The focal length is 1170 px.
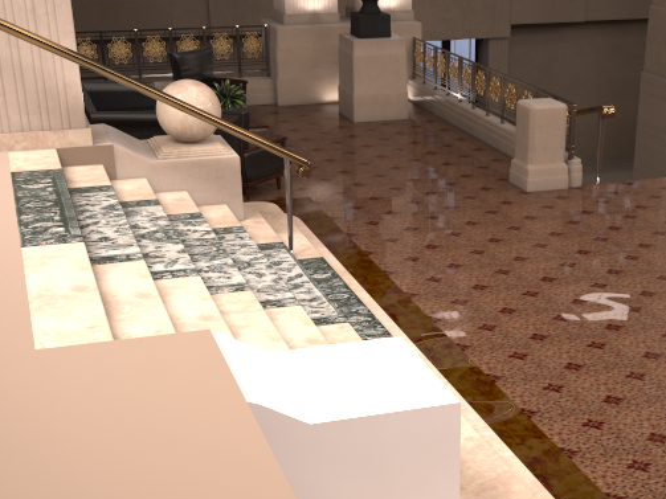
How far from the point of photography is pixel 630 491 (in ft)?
18.9

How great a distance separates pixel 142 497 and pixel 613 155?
22810mm

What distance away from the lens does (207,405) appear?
15.2 feet

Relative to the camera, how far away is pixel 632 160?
25516 mm

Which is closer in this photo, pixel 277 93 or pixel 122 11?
pixel 277 93

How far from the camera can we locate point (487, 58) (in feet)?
77.4

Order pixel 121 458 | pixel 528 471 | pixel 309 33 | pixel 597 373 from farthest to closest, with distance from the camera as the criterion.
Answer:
pixel 309 33 → pixel 597 373 → pixel 528 471 → pixel 121 458

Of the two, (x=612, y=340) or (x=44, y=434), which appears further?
(x=612, y=340)

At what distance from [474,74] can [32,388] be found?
390 inches

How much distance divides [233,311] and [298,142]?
7095 millimetres

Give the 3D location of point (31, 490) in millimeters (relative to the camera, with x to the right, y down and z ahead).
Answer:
(-1027, 821, 4005)

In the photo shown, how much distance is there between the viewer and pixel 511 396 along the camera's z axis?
272 inches

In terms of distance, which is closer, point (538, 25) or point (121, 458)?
point (121, 458)

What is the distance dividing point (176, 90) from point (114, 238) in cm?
243

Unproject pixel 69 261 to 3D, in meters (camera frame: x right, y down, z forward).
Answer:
(-1.39, 0.08, 6.43)

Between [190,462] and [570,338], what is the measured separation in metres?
4.20

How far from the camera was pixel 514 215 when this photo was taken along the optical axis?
35.0 ft

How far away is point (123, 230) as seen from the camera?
293 inches

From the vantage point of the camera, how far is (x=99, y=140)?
9256 millimetres

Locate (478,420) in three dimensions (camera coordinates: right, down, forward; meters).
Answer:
(0.83, 0.97, 6.60)

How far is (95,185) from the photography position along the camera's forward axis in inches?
336

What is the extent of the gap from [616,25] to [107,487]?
22398 mm

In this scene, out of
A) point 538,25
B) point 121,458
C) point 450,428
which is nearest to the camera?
point 121,458
